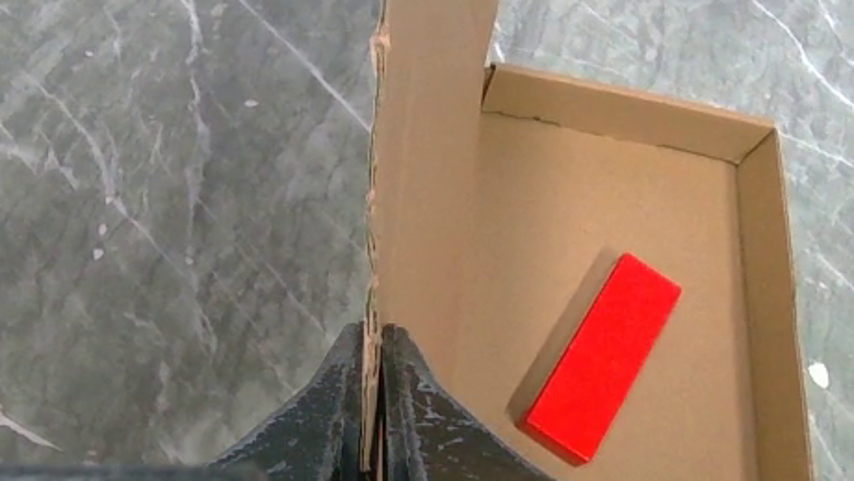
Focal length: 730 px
Where would the small red block at (578, 405) land, top or bottom, once the image is given a quarter-turn counterclockwise?
Top.
Between saying the small red block at (578, 405) is on the photo's right and saying it is on the photo's left, which is accurate, the first or the second?
The first.
